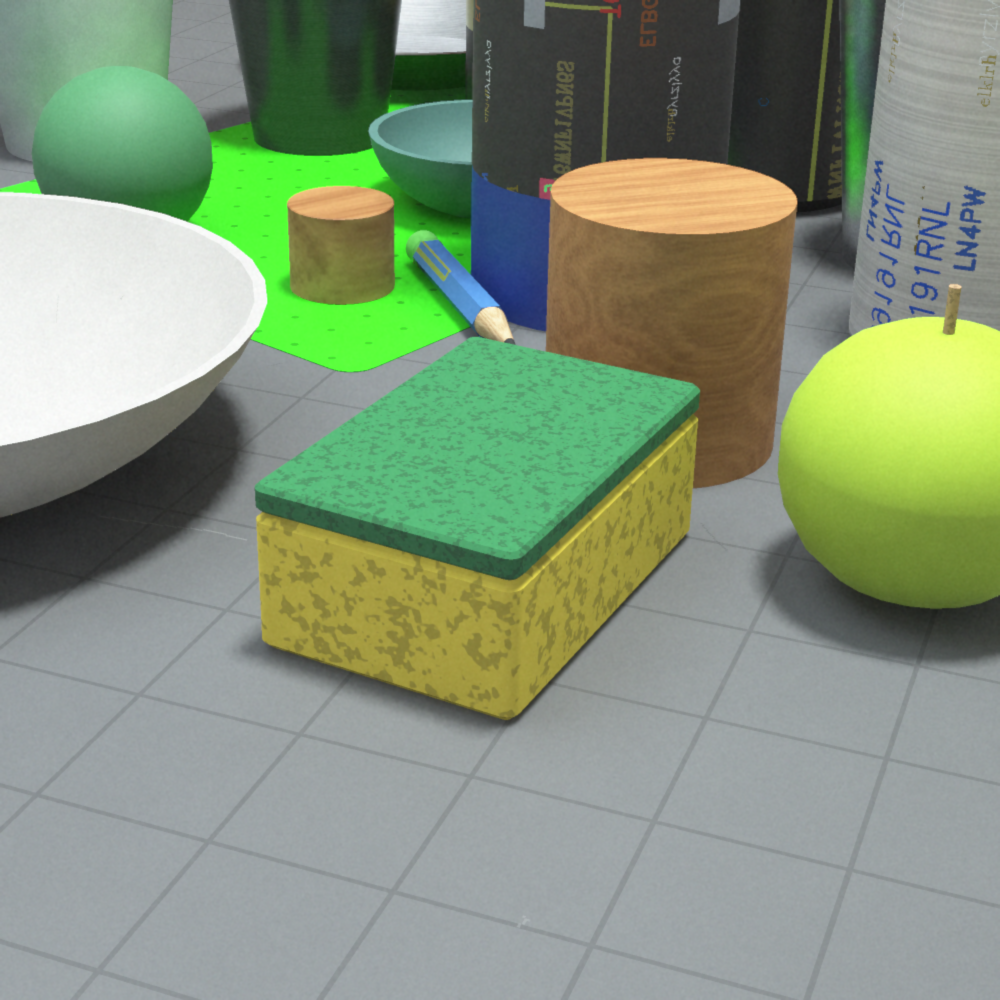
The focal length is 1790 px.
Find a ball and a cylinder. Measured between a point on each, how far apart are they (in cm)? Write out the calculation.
Ball: pixel (124, 143), depth ≈ 54.5 cm
Cylinder: pixel (341, 245), depth ≈ 53.0 cm
Difference across the image ≈ 7.5 cm
Depth difference = 54.5 - 53.0 = 1.5 cm
Straight-line distance = √(difference across the image² + depth difference²) = √(7.5² + 1.5²) = 7.6 cm
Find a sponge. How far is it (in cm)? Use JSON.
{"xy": [476, 522], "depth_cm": 33.7}
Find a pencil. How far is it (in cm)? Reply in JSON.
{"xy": [458, 287], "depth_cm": 52.7}
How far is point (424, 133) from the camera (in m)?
0.644
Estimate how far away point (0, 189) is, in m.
0.633
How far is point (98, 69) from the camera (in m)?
0.561
